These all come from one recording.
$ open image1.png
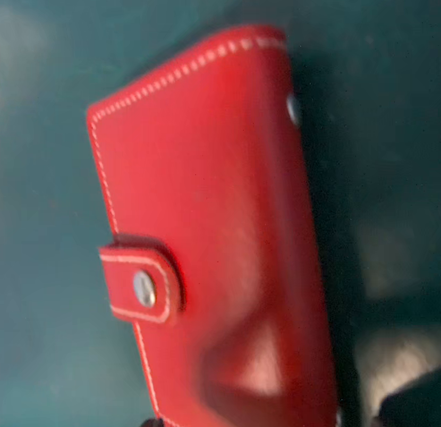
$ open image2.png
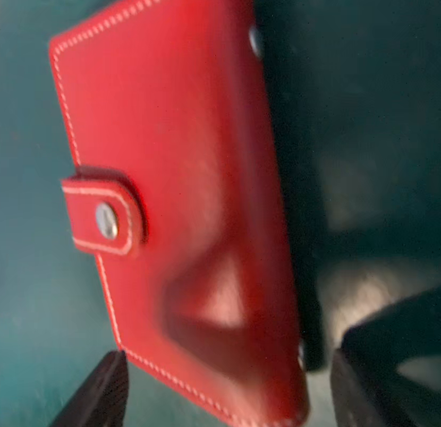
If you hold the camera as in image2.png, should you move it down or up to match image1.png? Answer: up
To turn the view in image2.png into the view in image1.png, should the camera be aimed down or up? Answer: up
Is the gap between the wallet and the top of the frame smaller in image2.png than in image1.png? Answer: yes
